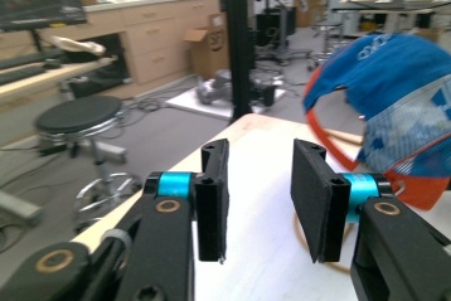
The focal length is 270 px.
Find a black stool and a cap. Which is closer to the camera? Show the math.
Black stool: pixel (76, 121), depth ≈ 96.0 cm
Cap: pixel (407, 85), depth ≈ 22.7 cm
Comparison: 22.7 < 96.0
Closer: cap
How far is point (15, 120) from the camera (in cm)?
150.4
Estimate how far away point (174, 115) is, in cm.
230.9
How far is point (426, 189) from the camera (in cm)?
23.5
